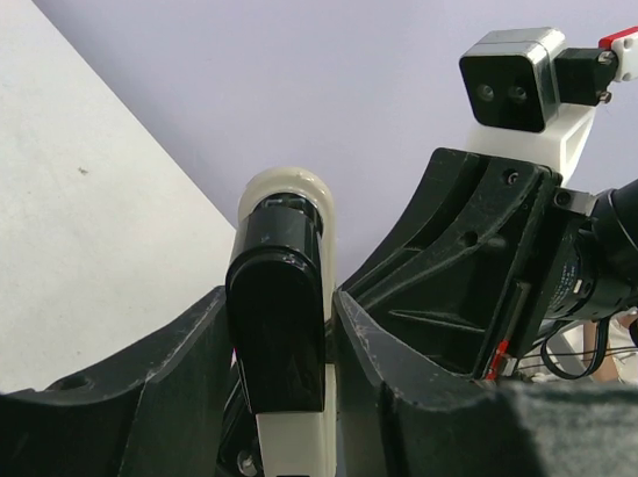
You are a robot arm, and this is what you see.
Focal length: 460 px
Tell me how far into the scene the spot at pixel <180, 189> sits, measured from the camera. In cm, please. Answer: 71.6 centimeters
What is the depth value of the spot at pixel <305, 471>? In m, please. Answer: 0.169 meters
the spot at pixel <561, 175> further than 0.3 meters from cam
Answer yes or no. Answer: no
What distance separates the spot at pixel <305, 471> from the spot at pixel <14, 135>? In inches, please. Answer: 21.4 inches
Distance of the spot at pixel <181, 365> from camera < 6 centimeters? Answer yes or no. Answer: no
